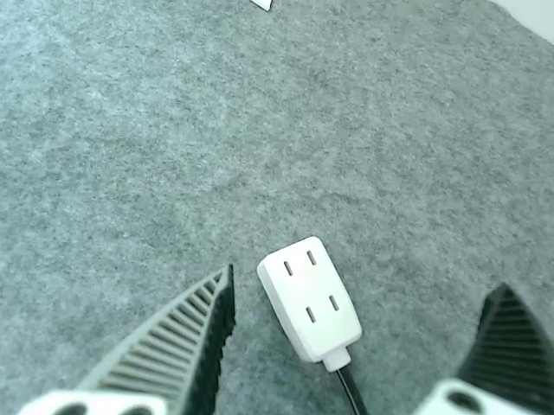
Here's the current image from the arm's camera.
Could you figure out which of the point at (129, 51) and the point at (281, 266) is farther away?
The point at (129, 51).
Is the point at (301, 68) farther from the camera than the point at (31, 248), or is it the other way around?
The point at (301, 68) is more distant.
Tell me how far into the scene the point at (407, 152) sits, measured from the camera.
Roughly 18.5 cm.
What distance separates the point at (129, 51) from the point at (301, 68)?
It comes to 8.0 cm.
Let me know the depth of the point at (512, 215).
About 18.5 cm.
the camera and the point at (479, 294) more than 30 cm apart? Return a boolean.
false
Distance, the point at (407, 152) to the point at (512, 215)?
That's roughly 5.8 cm.
